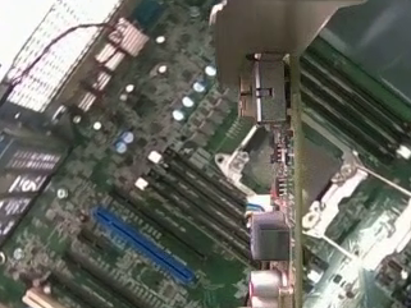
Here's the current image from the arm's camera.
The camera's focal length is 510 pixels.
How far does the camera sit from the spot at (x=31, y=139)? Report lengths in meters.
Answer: 0.316 m
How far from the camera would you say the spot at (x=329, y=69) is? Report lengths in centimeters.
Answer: 38.5 cm
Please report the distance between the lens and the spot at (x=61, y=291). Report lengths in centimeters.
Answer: 38.5 cm
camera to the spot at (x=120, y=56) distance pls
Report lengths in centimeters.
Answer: 36.4 cm
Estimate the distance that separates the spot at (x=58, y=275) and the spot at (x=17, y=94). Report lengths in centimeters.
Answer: 15.2 cm
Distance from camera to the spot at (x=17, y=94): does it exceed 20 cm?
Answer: yes
